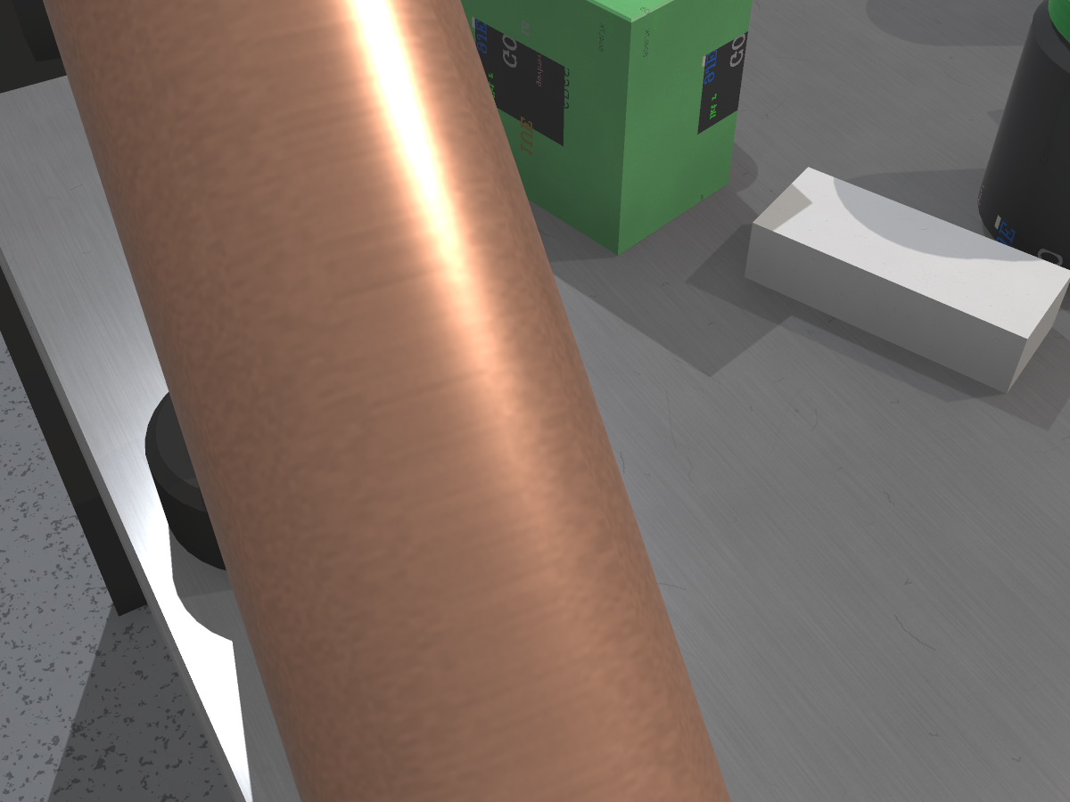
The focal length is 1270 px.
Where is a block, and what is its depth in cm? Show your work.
Location: (907, 277)
Endpoints: (877, 336), (926, 214)
Span in the image = sqrt((926 - 877)^2 + (336 - 214)^2) = 131 px
Real span ≈ 4.8 cm
Distance = focal length * real span / span in the image = 1270 * 4.8 / 131 = 46.5 cm
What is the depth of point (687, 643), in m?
0.362
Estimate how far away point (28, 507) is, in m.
1.378
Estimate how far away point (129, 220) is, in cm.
12.0
